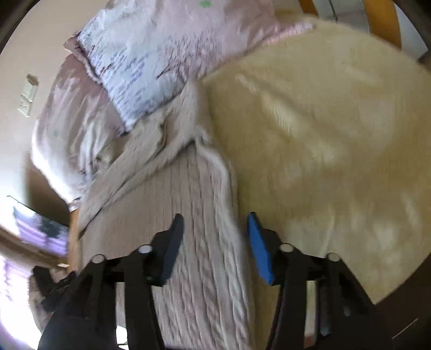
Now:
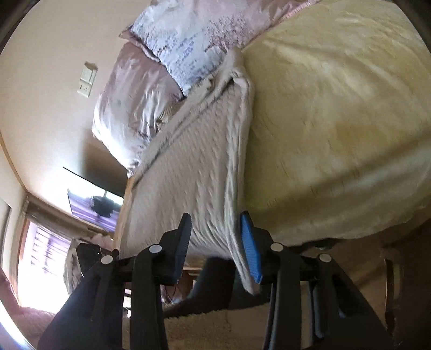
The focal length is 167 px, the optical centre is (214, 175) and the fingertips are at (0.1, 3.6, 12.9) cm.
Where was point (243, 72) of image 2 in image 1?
[211, 135]
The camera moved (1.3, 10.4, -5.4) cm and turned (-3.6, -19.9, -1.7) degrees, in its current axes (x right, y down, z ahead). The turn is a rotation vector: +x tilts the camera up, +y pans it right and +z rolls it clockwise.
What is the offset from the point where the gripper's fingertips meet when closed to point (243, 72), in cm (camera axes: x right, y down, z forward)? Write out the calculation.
Match in image 1: (211, 135)
Lens distortion: too large to triangulate
Depth by eye ≈ 21.1 cm
Right of the camera ≈ 4.2 cm
Down from the camera ≈ -15.2 cm
From the fingertips = (right, down, depth) − fingertips = (4.2, -15.2, 21.1) − (0.1, 3.6, 12.9) = (4.1, -18.8, 8.2) cm
Is that point where the fingertips would close? no
